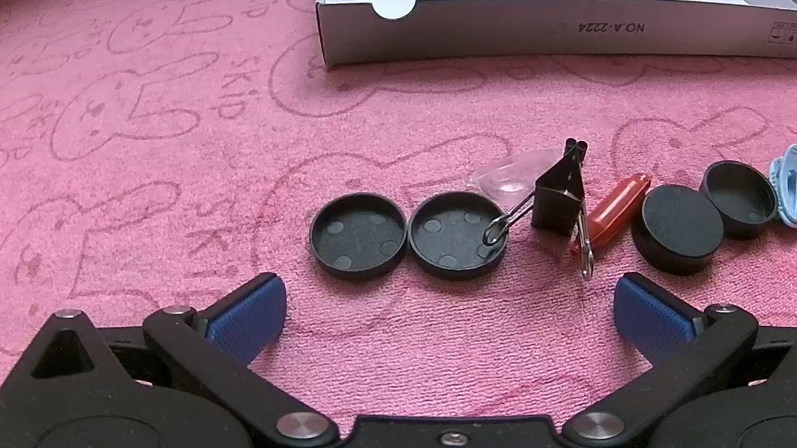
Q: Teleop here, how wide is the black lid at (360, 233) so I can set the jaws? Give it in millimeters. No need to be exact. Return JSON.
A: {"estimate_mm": 34}
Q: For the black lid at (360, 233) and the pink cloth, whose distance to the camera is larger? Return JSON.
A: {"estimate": "pink cloth"}
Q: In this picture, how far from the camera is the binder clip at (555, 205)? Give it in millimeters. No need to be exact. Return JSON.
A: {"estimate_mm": 162}
